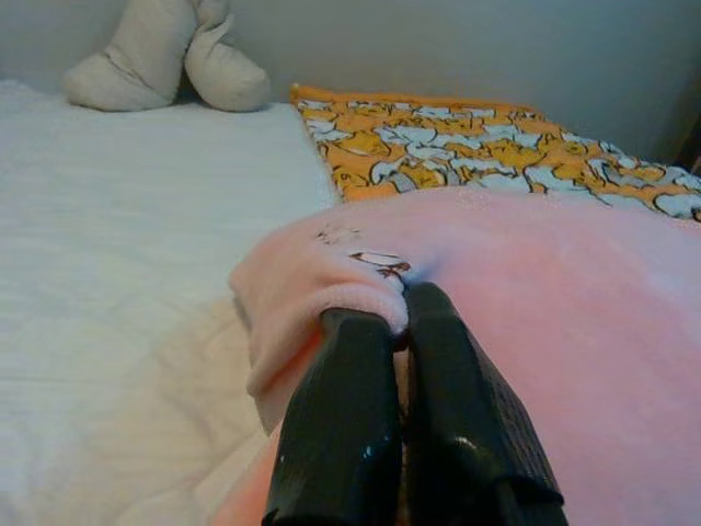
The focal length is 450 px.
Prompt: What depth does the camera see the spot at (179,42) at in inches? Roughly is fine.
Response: 40

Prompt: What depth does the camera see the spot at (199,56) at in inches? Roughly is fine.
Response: 41

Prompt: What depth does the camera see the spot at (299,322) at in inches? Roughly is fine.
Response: 4

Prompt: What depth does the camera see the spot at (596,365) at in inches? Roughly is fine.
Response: 4

